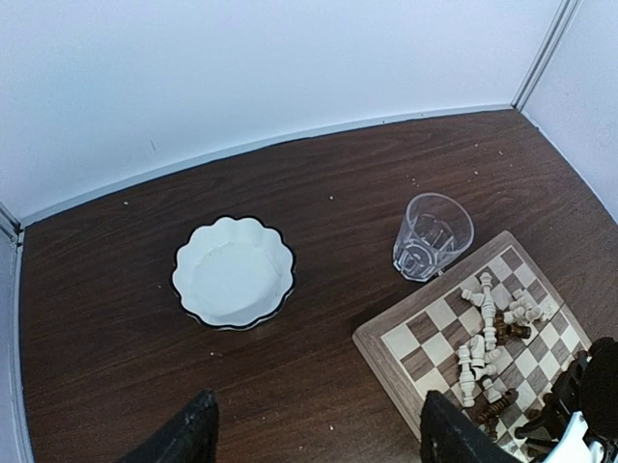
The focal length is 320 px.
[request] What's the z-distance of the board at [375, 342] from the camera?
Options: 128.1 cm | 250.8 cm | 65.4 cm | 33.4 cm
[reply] 33.4 cm
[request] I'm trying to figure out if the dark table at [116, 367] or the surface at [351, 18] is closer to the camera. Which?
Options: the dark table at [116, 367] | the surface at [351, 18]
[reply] the dark table at [116, 367]
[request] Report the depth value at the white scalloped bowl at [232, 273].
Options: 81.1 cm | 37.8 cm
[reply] 37.8 cm
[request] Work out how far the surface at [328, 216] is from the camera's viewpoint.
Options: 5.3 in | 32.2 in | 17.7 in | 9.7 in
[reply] 17.7 in
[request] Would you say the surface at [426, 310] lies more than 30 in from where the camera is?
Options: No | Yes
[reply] No
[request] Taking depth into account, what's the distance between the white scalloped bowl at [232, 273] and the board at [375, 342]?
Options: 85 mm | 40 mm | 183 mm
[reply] 183 mm
